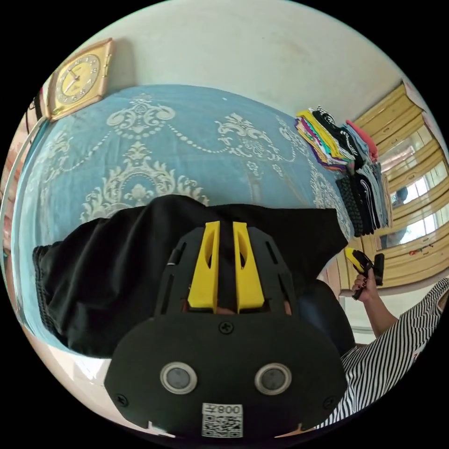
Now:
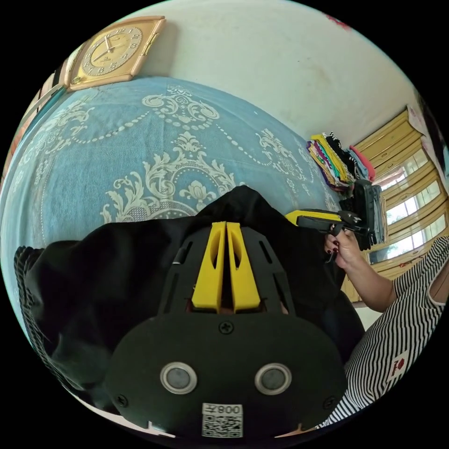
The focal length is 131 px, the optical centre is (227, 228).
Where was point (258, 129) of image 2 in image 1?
[221, 116]
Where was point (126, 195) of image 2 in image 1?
[93, 204]
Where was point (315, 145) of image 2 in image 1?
[303, 122]
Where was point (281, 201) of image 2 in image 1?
[232, 187]
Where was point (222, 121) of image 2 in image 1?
[176, 119]
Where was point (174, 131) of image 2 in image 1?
[127, 144]
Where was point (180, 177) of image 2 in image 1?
[127, 183]
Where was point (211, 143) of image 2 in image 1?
[158, 146]
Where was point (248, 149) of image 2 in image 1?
[199, 140]
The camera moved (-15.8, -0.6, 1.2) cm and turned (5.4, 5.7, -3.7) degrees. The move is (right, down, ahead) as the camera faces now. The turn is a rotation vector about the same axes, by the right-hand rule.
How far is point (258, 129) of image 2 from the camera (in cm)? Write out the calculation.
Match in image 1: (221, 116)
Lens distortion: too large to triangulate
Depth ≈ 42.2 cm
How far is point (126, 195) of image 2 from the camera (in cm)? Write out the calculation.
Match in image 1: (93, 204)
Lens distortion: too large to triangulate
Depth ≈ 15.0 cm
